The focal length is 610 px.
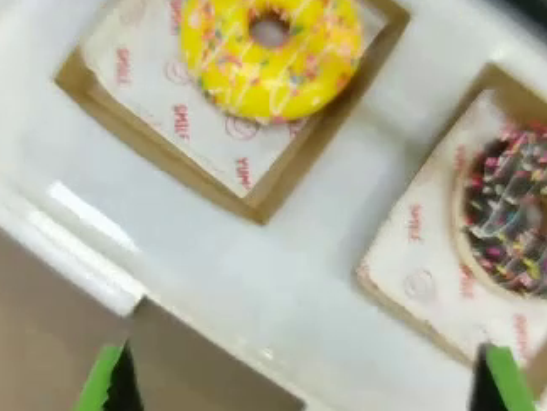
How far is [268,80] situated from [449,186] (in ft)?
0.37

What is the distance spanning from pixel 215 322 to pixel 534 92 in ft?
0.69

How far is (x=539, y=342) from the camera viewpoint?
1.051 feet

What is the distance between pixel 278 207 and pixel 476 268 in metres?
0.11

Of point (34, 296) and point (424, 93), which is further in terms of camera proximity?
point (424, 93)

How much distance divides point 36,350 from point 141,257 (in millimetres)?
77

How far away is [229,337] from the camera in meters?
0.31

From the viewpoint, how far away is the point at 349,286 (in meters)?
0.32

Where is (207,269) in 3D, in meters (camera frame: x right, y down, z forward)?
(-0.034, 0.033, 0.313)

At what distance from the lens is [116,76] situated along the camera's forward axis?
0.32m

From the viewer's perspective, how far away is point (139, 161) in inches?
12.41

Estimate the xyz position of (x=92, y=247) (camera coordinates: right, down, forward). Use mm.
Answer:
(-91, 22, 298)

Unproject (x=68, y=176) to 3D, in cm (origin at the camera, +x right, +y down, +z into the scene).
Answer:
(-10.7, -1.5, 30.9)

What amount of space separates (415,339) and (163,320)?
135 mm

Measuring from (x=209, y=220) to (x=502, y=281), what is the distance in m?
0.15

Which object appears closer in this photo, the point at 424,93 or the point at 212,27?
the point at 212,27

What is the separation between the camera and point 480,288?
1.064ft

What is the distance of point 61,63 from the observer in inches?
12.39

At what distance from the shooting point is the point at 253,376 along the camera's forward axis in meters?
0.32

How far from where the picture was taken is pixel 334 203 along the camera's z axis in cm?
32.5
